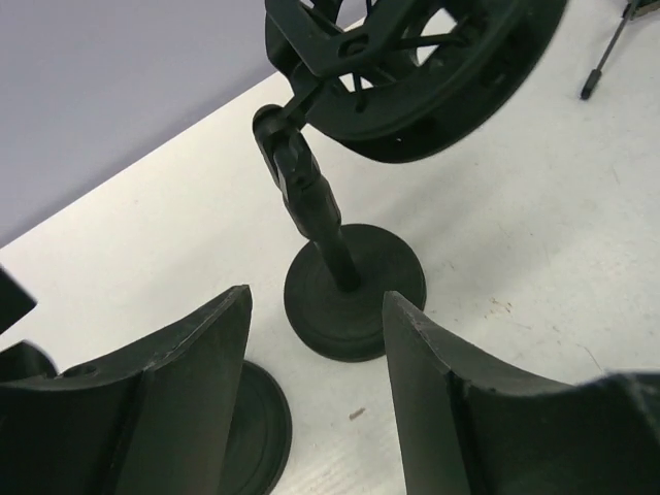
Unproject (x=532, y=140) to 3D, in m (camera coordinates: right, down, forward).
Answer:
(0.174, -0.095, 0.342)

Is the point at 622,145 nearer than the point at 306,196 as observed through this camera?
No

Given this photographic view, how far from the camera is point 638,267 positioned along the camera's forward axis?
0.910 feet

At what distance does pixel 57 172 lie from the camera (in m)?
0.418

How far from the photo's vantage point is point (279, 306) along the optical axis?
330 millimetres

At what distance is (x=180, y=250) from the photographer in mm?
380

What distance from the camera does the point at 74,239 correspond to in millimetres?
419

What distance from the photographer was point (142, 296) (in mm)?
367

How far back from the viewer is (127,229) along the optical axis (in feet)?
1.337

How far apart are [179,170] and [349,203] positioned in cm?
19.2

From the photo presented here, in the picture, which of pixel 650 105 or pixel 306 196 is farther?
pixel 650 105

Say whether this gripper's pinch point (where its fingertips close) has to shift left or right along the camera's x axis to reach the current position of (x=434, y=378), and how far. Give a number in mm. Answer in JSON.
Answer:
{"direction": "right", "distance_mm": 25}

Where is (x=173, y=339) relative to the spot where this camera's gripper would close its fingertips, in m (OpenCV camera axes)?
(-0.031, 0.003, -0.056)

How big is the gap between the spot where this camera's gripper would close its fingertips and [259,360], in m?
0.184

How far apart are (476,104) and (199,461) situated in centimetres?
12.3

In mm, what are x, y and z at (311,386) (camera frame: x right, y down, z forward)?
(-12, 98, 296)

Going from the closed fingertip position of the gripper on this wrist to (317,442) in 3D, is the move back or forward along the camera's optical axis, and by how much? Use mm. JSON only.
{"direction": "forward", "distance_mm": 128}

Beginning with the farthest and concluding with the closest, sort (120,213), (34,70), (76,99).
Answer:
(120,213) → (76,99) → (34,70)

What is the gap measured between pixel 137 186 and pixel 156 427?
411 mm

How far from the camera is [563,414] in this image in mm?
40

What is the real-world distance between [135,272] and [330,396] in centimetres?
22.1

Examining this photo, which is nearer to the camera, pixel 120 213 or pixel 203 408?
pixel 203 408

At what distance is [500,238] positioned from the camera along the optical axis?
31.1 cm

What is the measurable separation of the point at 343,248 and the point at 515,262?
0.138 m

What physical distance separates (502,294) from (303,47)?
0.763ft

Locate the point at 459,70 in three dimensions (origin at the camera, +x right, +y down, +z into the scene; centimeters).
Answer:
(3.4, -4.7, 10.5)

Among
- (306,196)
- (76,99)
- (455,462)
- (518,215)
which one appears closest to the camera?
(455,462)
